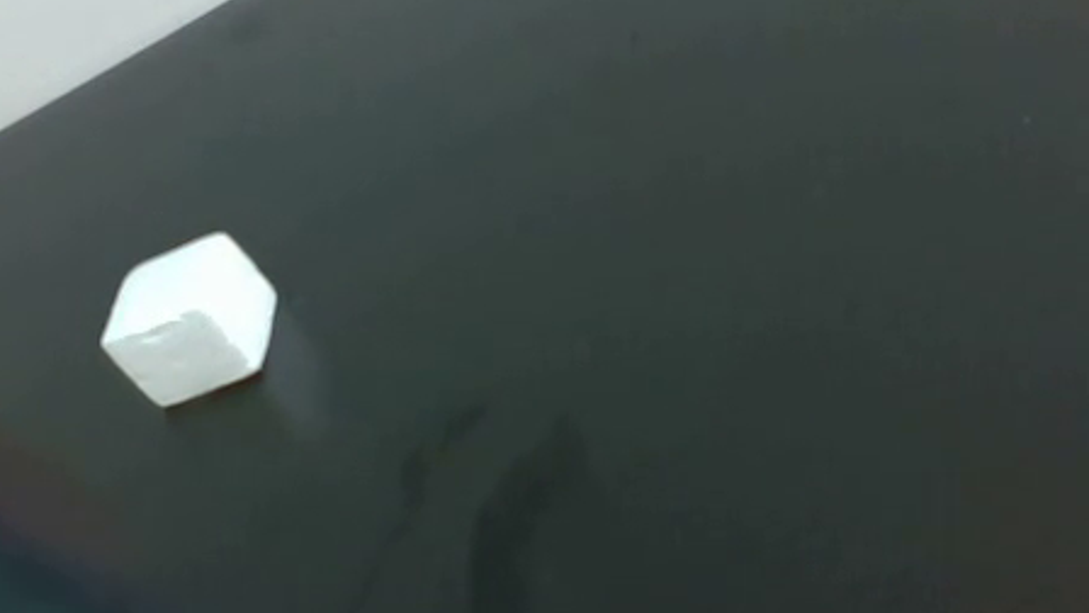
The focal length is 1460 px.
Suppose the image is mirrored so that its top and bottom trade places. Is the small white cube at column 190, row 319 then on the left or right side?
left

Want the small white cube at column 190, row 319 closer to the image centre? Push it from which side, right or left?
left

